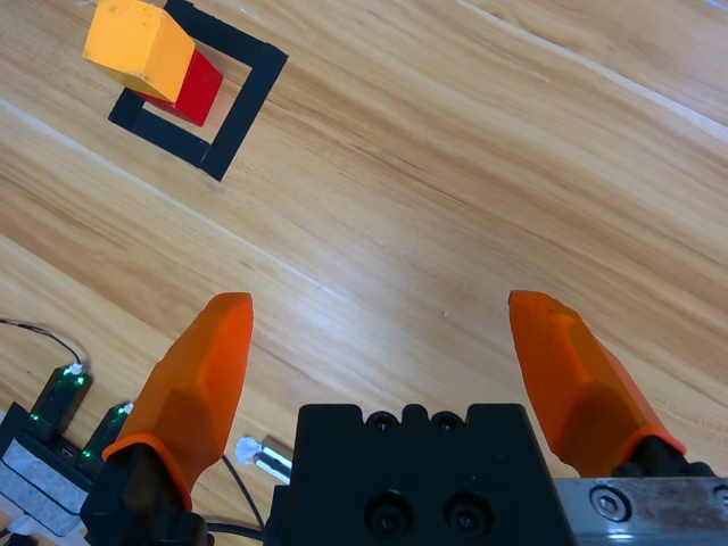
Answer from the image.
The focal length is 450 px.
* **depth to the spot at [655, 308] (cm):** 29.1
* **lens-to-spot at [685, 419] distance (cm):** 29.0
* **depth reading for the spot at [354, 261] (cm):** 31.3
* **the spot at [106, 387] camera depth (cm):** 33.6
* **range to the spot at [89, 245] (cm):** 33.5
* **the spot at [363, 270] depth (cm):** 31.2
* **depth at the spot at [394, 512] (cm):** 6.8
